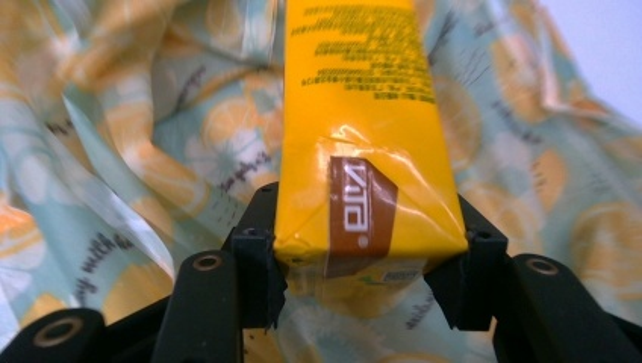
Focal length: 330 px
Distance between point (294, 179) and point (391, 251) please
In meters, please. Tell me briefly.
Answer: The estimated distance from point (391, 251) to point (294, 179) is 0.025 m.
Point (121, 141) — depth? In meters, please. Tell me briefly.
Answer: Point (121, 141) is at a depth of 0.107 m.
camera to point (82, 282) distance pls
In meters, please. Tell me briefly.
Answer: Measured from the camera, point (82, 282) is 0.083 m away.
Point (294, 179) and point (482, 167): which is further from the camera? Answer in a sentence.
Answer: Comparing point (482, 167) and point (294, 179), the more distant object is point (482, 167).
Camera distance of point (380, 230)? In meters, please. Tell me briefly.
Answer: The scene depth at point (380, 230) is 0.066 m.
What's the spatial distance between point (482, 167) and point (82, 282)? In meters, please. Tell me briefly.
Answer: distance from point (482, 167) to point (82, 282) is roughly 0.152 m
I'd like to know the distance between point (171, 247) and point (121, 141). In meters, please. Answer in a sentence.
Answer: In the real scene, point (171, 247) and point (121, 141) are separated by 0.039 m, point to point.
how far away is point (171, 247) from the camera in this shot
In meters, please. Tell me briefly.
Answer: Along the camera's viewing axis, point (171, 247) is 0.100 m out.
